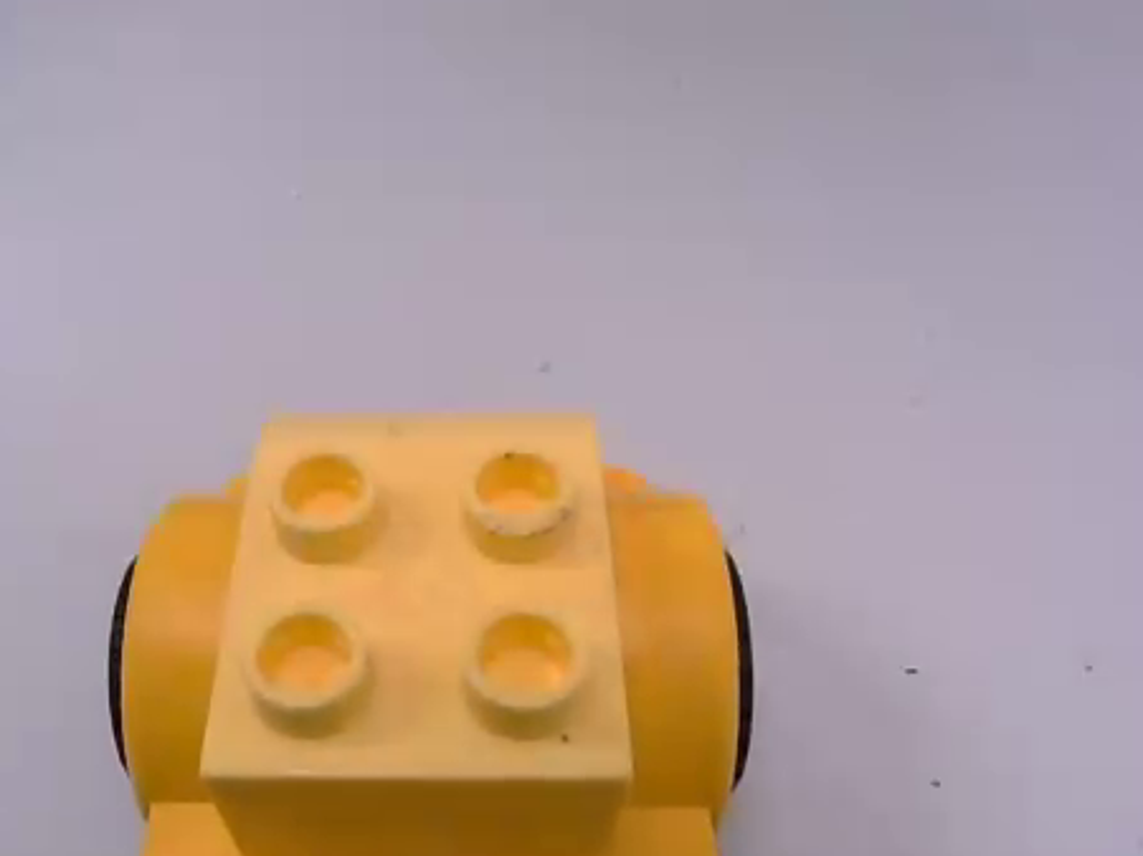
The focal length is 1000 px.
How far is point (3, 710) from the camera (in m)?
0.122
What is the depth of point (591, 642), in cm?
7.8
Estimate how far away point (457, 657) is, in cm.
7.7
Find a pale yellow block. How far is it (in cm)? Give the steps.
Location: (409, 778)
Endpoints: (221, 643), (619, 643)
Size in pixels = 619 − 221 = 398 px
Real size ≈ 3.1 cm
Depth = focal length × real size ÷ size in pixels = 1000 × 3.1 ÷ 398 = 7.8 cm
